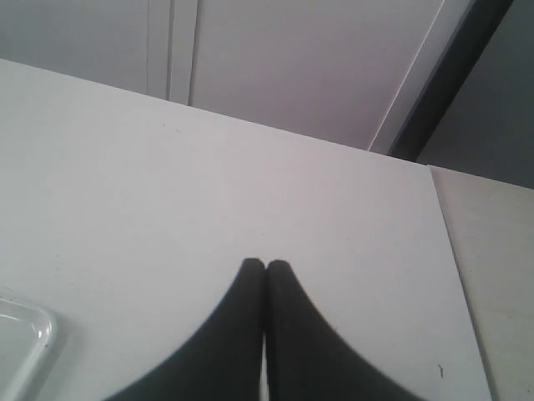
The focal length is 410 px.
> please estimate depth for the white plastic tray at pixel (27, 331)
Roughly 383mm.
